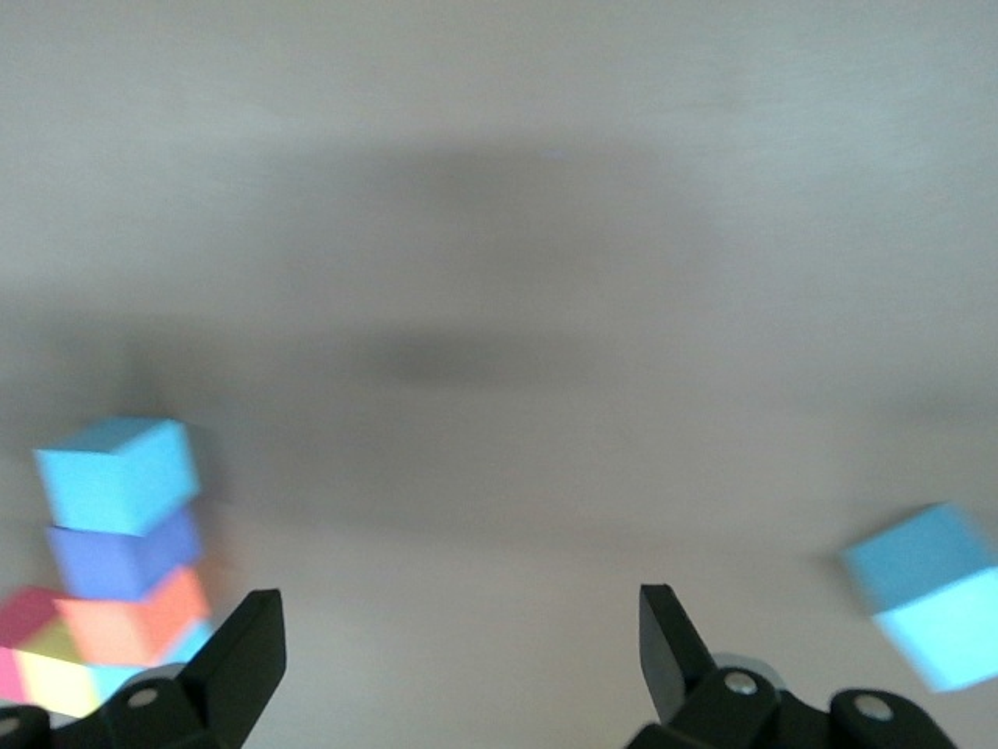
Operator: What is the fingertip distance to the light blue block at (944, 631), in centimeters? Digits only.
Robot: 29.3
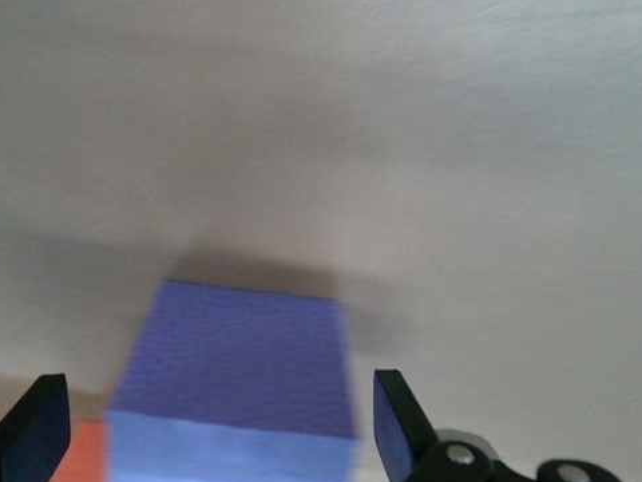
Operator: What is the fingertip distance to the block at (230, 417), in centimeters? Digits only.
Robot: 4.8
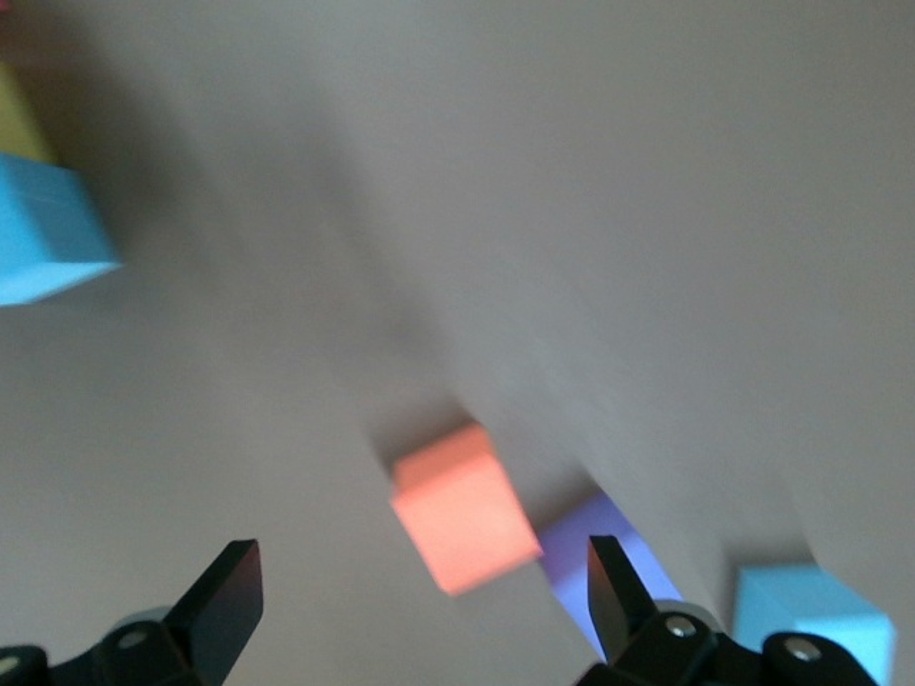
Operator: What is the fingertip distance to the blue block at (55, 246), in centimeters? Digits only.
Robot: 24.4
